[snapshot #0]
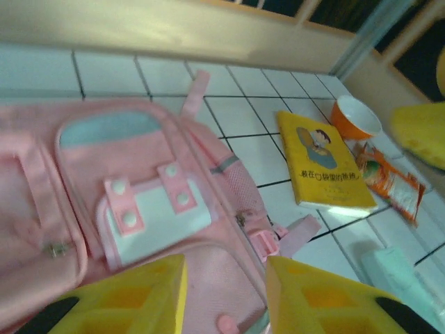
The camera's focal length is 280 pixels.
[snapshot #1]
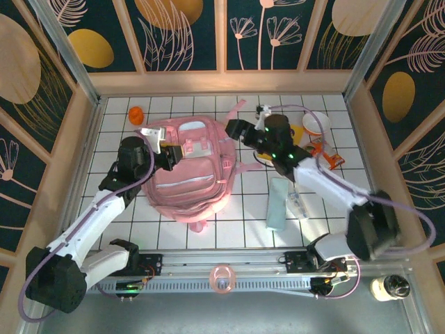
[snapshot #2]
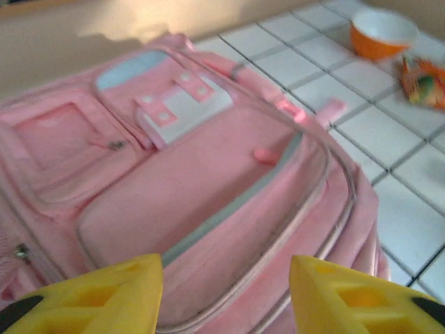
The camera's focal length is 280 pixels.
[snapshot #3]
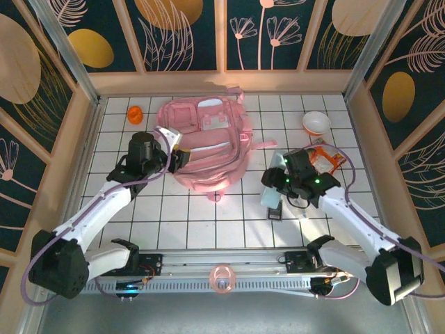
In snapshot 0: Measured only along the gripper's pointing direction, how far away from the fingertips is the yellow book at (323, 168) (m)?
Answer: About 0.371 m.
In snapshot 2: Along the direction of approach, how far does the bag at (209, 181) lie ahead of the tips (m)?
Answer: About 0.175 m.
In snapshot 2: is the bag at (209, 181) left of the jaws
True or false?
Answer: True.
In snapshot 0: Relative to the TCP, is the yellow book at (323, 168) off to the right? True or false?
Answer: True.
